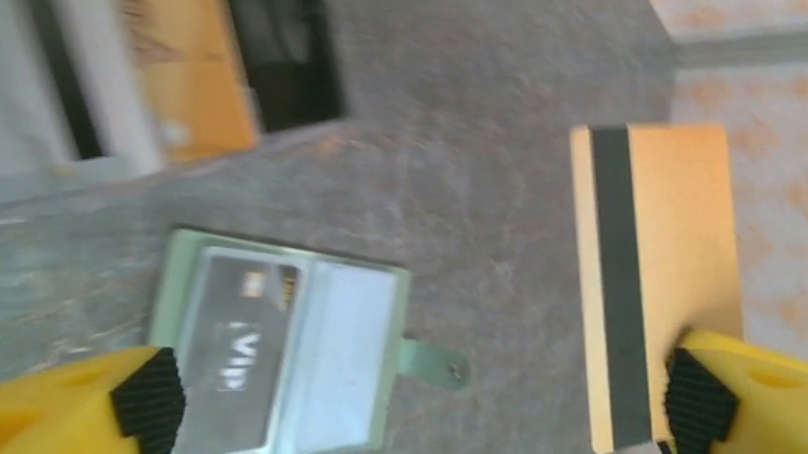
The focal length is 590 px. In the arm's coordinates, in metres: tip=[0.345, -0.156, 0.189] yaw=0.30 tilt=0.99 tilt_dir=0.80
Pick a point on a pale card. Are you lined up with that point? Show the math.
Pale card: pixel (235, 345)
Going straight down, the gripper lands at: (14, 253)
Gap right in the image ≈ 0.087 m
Gap up in the image ≈ -0.057 m
Image right, in the arm's axes = (cos(yaw), sin(yaw)) = (cos(0.30), sin(0.30)) = (0.955, 0.296)
Image up, in the arm's axes = (-sin(yaw), cos(yaw)) = (-0.296, 0.955)
Move = gap right × image right + gap up × image up = 0.087 × (0.955, 0.296) + (-0.057) × (-0.296, 0.955) = (0.100, -0.029) m
Goal = tip + move = (0.345, -0.156) + (0.100, -0.029) = (0.445, -0.185) m
Length of the move = √(0.100² + (-0.029)²) = 0.104 m
Lined up (within 0.02 m)? 0.104 ≥ 0.02, so no
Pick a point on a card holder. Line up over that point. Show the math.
Card holder: pixel (280, 352)
Going straight down, the gripper lands at: (14, 253)
Gap right in the image ≈ 0.110 m
Gap up in the image ≈ -0.068 m
Image right, in the arm's axes = (cos(yaw), sin(yaw)) = (cos(0.30), sin(0.30)) = (0.955, 0.296)
Image up, in the arm's axes = (-sin(yaw), cos(yaw)) = (-0.296, 0.955)
Move = gap right × image right + gap up × image up = 0.110 × (0.955, 0.296) + (-0.068) × (-0.296, 0.955) = (0.125, -0.032) m
Goal = tip + move = (0.345, -0.156) + (0.125, -0.032) = (0.470, -0.188) m
Length of the move = √(0.125² + (-0.032)²) = 0.129 m
Lined up before the move (within 0.02 m)? 0.129 ≥ 0.02, so no
